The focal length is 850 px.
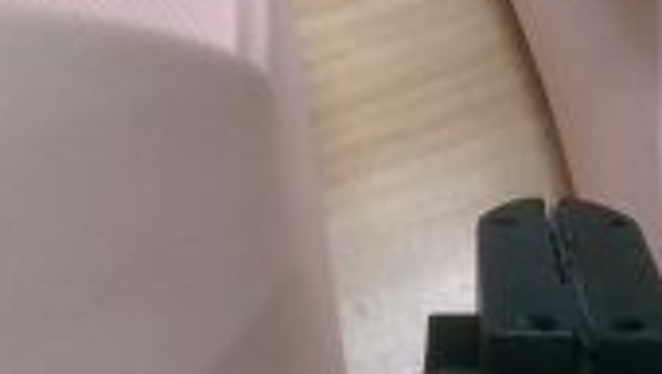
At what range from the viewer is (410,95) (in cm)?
19.5

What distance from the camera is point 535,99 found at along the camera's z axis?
197mm

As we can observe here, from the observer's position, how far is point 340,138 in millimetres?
186

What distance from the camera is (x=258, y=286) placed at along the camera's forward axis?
0.16 m

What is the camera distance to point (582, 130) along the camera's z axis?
17.3 cm

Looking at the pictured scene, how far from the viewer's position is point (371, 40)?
0.20 metres

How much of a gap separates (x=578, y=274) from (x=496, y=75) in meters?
0.11

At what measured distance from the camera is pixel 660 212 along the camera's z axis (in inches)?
5.78

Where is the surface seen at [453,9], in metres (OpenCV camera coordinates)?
(0.031, -0.043, 0.211)

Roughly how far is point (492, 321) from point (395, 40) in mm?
129

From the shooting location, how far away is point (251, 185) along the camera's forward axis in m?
0.17

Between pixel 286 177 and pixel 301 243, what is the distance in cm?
1.4

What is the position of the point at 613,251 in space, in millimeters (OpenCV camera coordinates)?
(34, 7, 97)

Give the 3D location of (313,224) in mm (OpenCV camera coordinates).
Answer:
(-3, 8, 172)

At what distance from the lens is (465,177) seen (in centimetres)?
18.3
